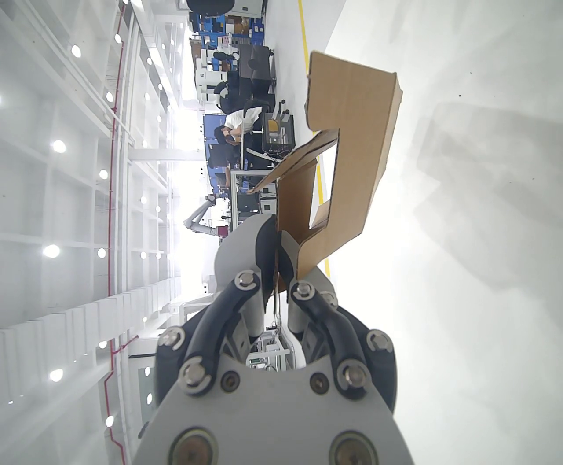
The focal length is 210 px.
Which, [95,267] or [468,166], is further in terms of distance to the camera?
[95,267]

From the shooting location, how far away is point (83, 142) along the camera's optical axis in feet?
14.718

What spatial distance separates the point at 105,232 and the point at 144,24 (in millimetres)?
5681

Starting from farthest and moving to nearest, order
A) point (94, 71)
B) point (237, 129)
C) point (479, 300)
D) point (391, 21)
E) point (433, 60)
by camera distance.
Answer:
point (94, 71) > point (237, 129) > point (391, 21) > point (433, 60) > point (479, 300)

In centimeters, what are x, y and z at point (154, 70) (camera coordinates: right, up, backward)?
(-370.8, 507.2, -614.1)

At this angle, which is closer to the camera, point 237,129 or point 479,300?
point 479,300

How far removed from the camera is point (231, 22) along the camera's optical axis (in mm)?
4670

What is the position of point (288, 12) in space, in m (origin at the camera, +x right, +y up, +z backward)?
(0.198, 3.205, -2.825)

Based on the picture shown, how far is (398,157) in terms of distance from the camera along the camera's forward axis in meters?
0.296

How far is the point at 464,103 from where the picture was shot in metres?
0.199

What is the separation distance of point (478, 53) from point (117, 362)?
267.11 inches

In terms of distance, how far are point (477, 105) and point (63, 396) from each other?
5.911 m

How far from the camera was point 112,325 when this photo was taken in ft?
13.791

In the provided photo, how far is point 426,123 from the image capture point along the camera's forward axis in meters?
0.247

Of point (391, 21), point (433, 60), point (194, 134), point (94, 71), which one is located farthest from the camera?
point (194, 134)

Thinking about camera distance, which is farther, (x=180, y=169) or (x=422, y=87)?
(x=180, y=169)

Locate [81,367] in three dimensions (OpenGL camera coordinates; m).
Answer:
(-4.001, -2.719, -4.001)

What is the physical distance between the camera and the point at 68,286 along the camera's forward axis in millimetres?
4218

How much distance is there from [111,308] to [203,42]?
6.787 meters

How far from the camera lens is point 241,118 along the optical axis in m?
3.065

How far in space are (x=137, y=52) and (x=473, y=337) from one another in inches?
333.29

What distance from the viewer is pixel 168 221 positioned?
21.715 feet

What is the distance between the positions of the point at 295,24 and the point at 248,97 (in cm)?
131.8
